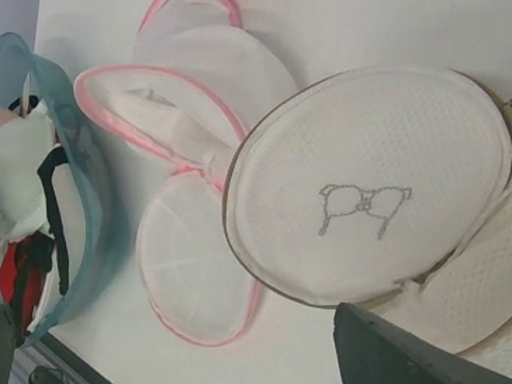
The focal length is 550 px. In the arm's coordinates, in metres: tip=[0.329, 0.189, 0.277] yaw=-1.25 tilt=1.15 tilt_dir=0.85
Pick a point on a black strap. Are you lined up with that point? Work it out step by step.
Black strap: pixel (56, 156)
Where the gripper would land if lowered straight down: (479, 290)
Gap right in the image ≈ -0.374 m
Gap up in the image ≈ 0.123 m
Image right, in the arm's axes = (cos(yaw), sin(yaw)) = (cos(-1.25), sin(-1.25)) = (0.315, -0.949)
Image up, in the arm's axes = (-sin(yaw), cos(yaw)) = (0.949, 0.315)
Move = gap right × image right + gap up × image up = -0.374 × (0.315, -0.949) + 0.123 × (0.949, 0.315) = (-0.001, 0.394) m
Goal = tip + move = (0.329, 0.189) + (-0.001, 0.394) = (0.328, 0.583) m
Length of the move = √((-0.001)² + 0.394²) = 0.394 m
Lined up (within 0.02 m)? 0.394 ≥ 0.02, so no
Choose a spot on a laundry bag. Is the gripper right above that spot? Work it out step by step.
Laundry bag: pixel (200, 82)
Where the gripper would land if lowered straight down: (479, 290)
Gap right in the image ≈ -0.167 m
Gap up in the image ≈ 0.145 m
Image right, in the arm's axes = (cos(yaw), sin(yaw)) = (cos(-1.25), sin(-1.25)) = (0.315, -0.949)
Image up, in the arm's axes = (-sin(yaw), cos(yaw)) = (0.949, 0.315)
Move = gap right × image right + gap up × image up = -0.167 × (0.315, -0.949) + 0.145 × (0.949, 0.315) = (0.085, 0.204) m
Goal = tip + move = (0.329, 0.189) + (0.085, 0.204) = (0.414, 0.393) m
Length of the move = √(0.085² + 0.204²) = 0.221 m
Lined up (within 0.02 m)? 0.221 ≥ 0.02, so no
